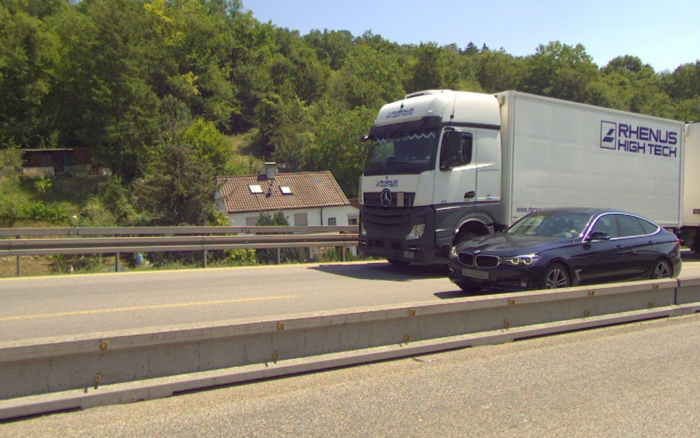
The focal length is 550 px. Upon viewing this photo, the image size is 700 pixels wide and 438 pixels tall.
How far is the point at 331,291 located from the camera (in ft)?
29.8

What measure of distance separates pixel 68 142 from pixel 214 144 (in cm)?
2385

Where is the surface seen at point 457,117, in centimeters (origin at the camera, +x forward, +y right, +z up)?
(1236, 229, 213)

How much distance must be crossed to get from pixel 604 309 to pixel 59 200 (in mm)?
52012

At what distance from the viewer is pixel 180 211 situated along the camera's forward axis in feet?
114

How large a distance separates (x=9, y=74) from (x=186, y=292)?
223 ft

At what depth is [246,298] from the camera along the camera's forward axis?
8.20m

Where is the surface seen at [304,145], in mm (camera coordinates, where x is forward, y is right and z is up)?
(60649, -5148, 7841)

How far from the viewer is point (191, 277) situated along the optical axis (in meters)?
10.0

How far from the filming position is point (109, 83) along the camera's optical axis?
2082 inches

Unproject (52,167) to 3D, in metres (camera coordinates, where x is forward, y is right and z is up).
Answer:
(55.08, -31.51, 5.19)

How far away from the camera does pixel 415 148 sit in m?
14.5

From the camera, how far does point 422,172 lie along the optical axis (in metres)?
12.7

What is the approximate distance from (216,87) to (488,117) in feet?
209

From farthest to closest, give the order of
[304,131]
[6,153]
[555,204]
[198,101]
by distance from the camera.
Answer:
[198,101] → [304,131] → [6,153] → [555,204]

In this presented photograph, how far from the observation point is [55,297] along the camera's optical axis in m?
7.63

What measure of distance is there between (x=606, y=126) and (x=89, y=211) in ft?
128

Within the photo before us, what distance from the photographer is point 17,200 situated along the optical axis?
4572 centimetres

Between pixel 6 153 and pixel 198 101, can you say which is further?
pixel 198 101

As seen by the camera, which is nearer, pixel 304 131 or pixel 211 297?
pixel 211 297

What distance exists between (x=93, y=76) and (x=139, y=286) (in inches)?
1978

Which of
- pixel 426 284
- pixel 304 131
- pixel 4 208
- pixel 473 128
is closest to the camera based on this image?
pixel 426 284

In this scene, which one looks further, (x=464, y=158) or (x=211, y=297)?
(x=464, y=158)
